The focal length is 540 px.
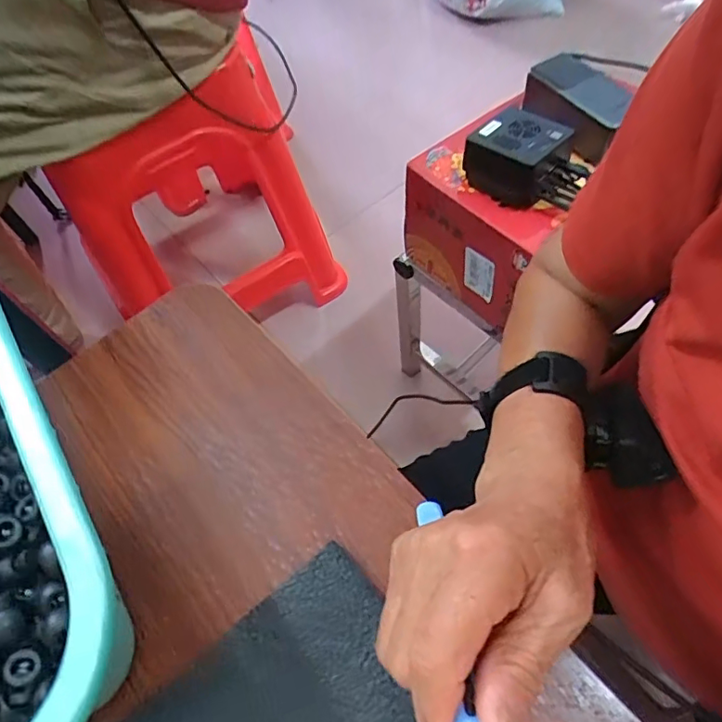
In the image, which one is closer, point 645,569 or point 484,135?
point 645,569

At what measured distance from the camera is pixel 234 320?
39.7 cm

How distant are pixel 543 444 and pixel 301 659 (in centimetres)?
16.4

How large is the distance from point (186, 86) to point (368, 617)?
618 millimetres

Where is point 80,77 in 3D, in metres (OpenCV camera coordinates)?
(-0.292, -0.295, 0.564)

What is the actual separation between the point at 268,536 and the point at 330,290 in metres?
0.736

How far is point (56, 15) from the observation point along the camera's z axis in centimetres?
48.8

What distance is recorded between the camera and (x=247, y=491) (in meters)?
0.345

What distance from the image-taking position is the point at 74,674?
200 mm

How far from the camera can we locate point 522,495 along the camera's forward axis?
0.239 m

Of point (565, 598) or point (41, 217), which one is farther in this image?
point (41, 217)

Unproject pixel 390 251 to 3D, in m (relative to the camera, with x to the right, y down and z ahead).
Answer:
(0.064, -0.237, 1.180)

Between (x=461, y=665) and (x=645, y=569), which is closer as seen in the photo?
(x=461, y=665)

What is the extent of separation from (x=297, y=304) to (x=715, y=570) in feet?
2.764

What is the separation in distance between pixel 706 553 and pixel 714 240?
17.6 centimetres

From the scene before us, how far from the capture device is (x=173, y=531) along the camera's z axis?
33.0cm

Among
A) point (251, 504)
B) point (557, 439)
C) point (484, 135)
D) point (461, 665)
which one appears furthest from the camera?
point (484, 135)

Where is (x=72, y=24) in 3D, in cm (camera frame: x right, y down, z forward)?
(-26.6, -31.1, 50.1)

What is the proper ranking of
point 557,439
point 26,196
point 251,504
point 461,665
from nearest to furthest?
point 461,665 → point 557,439 → point 251,504 → point 26,196

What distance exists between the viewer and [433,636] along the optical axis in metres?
0.193

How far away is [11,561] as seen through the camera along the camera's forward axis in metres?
0.248

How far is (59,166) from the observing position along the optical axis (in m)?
0.640

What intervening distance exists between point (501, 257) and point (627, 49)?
1291 millimetres
